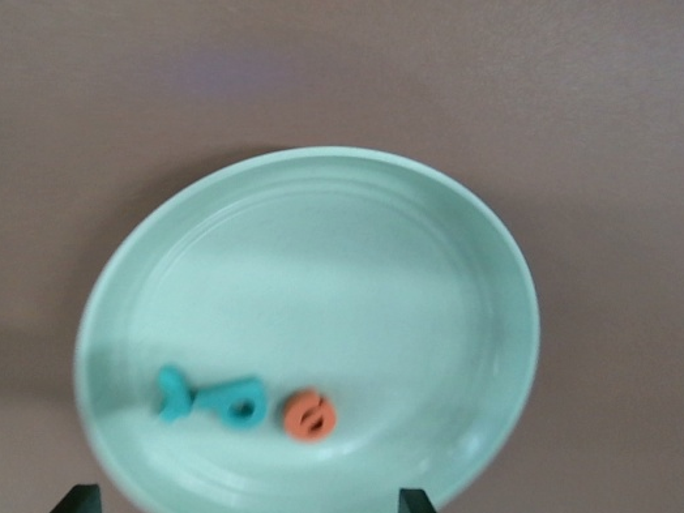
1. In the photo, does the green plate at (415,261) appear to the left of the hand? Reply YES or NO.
NO
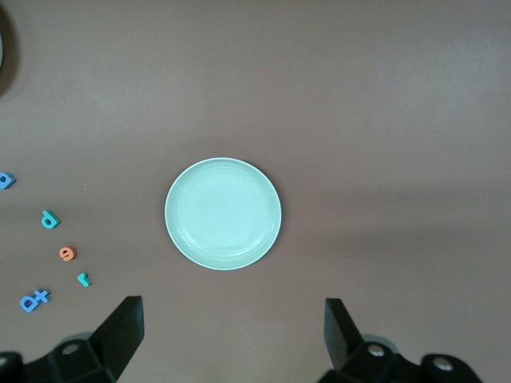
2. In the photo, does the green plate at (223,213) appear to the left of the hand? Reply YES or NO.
YES
